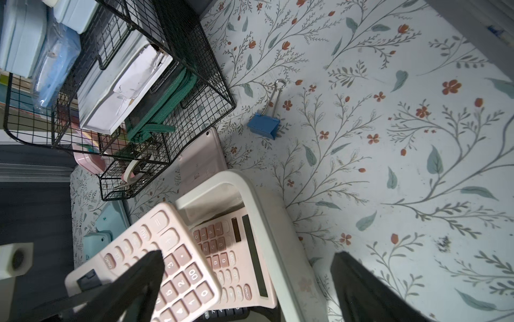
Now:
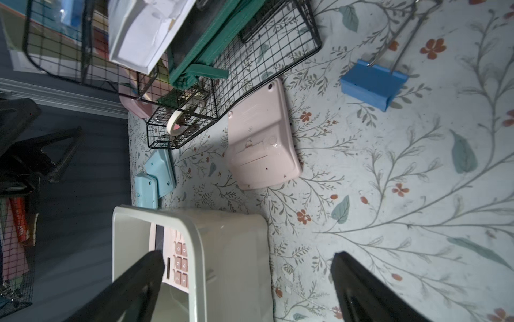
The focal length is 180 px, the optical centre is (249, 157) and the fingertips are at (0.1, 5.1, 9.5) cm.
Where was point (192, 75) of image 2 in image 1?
[146, 131]
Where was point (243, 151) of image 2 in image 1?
[193, 182]
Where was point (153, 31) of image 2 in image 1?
[117, 106]
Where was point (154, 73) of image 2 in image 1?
[116, 134]
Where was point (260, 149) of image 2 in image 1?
[205, 177]
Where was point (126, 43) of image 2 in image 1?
[95, 116]
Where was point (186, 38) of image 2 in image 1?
[141, 108]
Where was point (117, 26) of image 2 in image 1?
[90, 105]
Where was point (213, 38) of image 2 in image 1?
[162, 106]
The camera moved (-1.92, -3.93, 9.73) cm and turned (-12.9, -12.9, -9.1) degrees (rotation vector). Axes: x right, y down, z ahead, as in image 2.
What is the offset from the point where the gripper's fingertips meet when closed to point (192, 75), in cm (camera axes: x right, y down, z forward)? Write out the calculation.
Same point in image 1: (146, 131)
Lens distortion: small
Without the rotation = (146, 131) rotated by (12.9, 12.9, 9.1) degrees = (198, 79)
Parallax in x = 198 - 192 = 6 px, too small to triangulate
Depth ~ 24.7 cm
Right of the camera ~ -7.8 cm
Down from the camera ~ -10.5 cm
From the fingertips = (right, down, depth) - fingertips = (-7.8, -10.5, 24.7) - (0.1, 5.1, 9.5) = (-7.9, -15.6, 15.2) cm
Would the fingertips close on that exact spot? no
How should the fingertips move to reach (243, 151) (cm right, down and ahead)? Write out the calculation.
Same point in image 1: (193, 182)
Lens distortion: small, but non-square pixels can throw off triangulation
Depth ~ 28.1 cm
Right of the camera = (x - centre x) * depth / focal length = (243 - 249) * 28.1 / 180 = -0.9 cm
Down from the camera = (y - centre y) * depth / focal length = (151 - 157) * 28.1 / 180 = -0.9 cm
From the fingertips = (right, down, depth) - fingertips = (-0.9, -0.9, 28.1) - (0.1, 5.1, 9.5) = (-1.0, -6.0, 18.6) cm
Would the fingertips close on that exact spot? no
